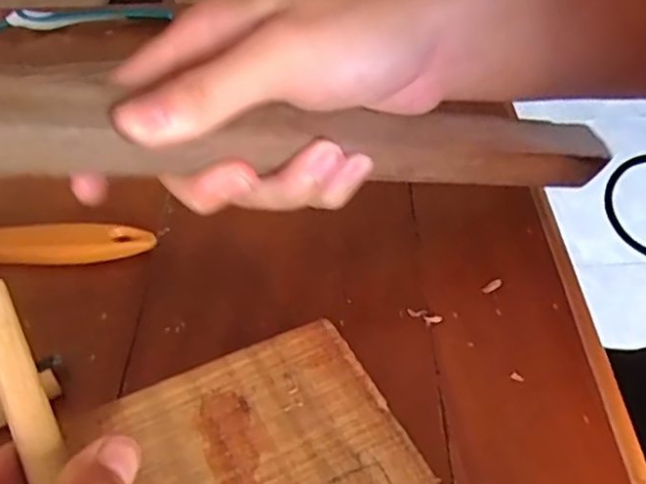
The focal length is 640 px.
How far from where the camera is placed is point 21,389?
0.182m

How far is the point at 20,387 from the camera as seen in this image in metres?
0.182

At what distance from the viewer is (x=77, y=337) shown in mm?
289

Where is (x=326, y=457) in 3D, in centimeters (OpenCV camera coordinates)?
(0.1, 6.8, 20.1)

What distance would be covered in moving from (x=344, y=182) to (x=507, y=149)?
83mm

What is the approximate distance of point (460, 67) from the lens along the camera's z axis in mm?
272

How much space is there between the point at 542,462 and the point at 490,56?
0.169 meters

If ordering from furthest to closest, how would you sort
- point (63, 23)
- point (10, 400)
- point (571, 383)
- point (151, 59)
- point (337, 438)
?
1. point (63, 23)
2. point (571, 383)
3. point (151, 59)
4. point (337, 438)
5. point (10, 400)

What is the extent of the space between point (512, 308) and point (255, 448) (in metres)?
0.145

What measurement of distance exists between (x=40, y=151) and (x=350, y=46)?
11.1 cm

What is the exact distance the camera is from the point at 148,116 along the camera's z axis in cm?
21.5

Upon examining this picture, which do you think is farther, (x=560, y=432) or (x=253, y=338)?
(x=253, y=338)

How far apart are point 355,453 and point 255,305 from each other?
111 millimetres

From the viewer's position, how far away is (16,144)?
8.29 inches

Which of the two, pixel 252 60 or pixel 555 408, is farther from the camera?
pixel 555 408

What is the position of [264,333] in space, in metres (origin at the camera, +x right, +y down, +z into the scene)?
(-0.026, 0.041, 0.287)

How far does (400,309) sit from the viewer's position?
0.964ft

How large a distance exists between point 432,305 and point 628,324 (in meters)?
1.015

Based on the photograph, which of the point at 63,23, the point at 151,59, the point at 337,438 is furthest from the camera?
the point at 63,23

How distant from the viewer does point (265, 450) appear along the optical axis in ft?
0.666

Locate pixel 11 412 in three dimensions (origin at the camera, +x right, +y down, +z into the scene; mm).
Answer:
(-87, 48, 178)

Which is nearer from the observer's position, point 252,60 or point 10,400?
point 10,400

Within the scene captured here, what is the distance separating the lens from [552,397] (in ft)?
0.849
